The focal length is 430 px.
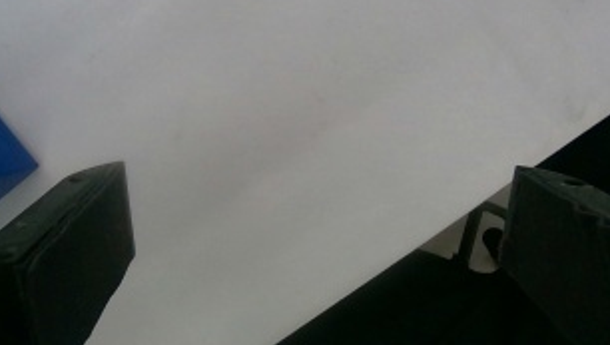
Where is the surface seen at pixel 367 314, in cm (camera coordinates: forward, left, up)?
(35.3, -4.9, -11.2)

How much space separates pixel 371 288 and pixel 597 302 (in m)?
0.294

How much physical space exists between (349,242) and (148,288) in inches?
4.07

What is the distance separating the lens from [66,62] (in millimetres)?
192

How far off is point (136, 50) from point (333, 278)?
147 mm

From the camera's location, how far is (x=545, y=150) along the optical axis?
22.8cm

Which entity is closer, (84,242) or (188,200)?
(84,242)

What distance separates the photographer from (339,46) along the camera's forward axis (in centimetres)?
20.7

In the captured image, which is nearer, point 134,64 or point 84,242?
point 84,242

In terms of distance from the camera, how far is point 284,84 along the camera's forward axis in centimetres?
20.6

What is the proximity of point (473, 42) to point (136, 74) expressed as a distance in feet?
0.536

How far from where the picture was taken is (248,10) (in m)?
0.199

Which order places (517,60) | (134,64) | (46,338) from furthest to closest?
(517,60)
(134,64)
(46,338)

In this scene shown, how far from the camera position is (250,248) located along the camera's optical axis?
0.709ft

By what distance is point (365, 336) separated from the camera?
1.149 feet

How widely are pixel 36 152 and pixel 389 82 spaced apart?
173mm

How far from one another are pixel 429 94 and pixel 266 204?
3.81 inches

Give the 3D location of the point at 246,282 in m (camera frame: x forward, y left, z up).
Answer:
(0.219, 0.030, -0.055)

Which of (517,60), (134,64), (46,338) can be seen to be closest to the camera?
(46,338)

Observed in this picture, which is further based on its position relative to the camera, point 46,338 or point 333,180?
point 333,180

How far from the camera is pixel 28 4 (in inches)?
7.30

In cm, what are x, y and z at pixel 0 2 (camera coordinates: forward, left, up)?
(18.4, 13.9, 7.8)

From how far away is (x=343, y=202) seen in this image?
21.9cm
